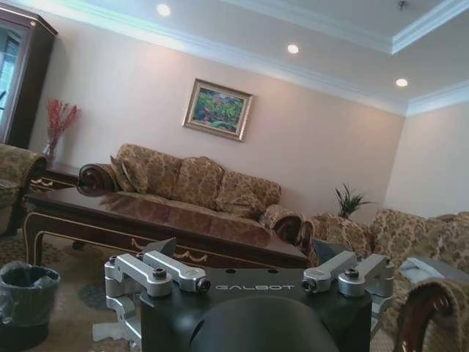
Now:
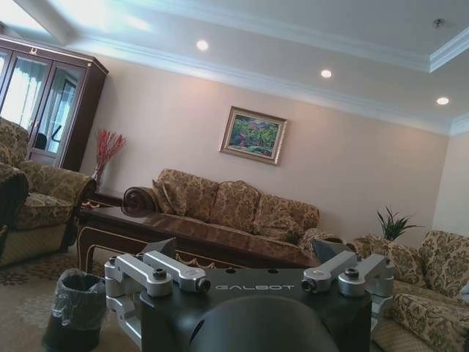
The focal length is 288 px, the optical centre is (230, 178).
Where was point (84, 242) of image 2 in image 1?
[31, 229]
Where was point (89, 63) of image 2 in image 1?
[33, 21]
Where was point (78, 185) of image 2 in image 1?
[25, 164]
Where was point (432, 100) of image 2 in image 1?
[392, 81]
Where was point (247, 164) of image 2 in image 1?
[211, 140]
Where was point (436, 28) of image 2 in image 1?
[400, 11]
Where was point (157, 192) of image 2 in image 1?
[115, 169]
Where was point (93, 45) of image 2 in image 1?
[37, 1]
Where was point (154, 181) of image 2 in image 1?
[112, 157]
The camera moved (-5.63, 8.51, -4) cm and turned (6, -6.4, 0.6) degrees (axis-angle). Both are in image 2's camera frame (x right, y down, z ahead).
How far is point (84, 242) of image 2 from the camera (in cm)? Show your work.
Match in image 1: (31, 229)
Lens distortion: small
Corrected for the turn = (31, 229) rotated by (-6, 6.4, -0.6) degrees = (72, 258)
Disparity in y = 258 - 242 = 16 px
Pixels from centre = 258 - 178 = 80 px
Depth = (focal length * move down - pixels from centre * move ahead) / disparity = (288 * 8.51 - 80 * (-4)) / 16 = (2450.88 - (-320)) / 16 = 2770.88 / 16 = 173.2 cm
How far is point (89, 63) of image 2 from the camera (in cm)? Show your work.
Match in image 1: (33, 21)
Lens distortion: small
Corrected for the turn = (33, 21) rotated by (-6, 6.4, -0.6) degrees = (83, 68)
Disparity in x = 83 - 89 = -6 px, too small to triangulate
Estimated depth ≈ 356.0 cm
